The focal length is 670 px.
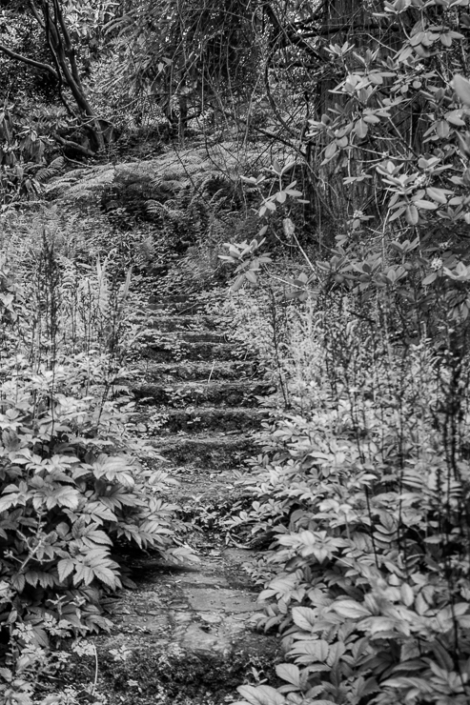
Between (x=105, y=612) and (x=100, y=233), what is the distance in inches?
263

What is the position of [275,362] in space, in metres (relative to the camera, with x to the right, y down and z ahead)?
(0.26, 0.07, 4.44)

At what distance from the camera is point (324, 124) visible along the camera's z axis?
11.2ft

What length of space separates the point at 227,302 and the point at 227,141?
1.67 metres

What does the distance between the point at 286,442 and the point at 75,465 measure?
1.21 meters

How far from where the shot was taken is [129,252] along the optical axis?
28.6 feet

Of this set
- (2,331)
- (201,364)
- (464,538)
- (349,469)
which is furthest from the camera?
(201,364)

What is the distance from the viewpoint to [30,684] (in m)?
2.39

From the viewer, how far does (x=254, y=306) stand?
6508mm

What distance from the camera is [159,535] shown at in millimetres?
3335

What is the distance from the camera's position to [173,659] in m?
2.69

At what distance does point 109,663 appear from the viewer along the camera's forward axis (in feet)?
8.84

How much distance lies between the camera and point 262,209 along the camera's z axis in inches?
131

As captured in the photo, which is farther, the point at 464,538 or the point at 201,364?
the point at 201,364

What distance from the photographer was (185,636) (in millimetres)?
2804

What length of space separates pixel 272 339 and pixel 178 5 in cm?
305

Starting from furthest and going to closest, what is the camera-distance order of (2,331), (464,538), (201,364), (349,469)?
(201,364), (2,331), (349,469), (464,538)

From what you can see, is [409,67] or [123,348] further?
[123,348]

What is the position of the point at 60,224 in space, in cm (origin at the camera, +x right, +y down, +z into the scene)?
(-234, -171, 881)

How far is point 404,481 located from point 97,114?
10.8m

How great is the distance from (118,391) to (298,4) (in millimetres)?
3561

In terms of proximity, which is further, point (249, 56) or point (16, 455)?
point (249, 56)

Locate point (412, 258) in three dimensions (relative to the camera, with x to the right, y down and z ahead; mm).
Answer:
(908, -483, 3530)
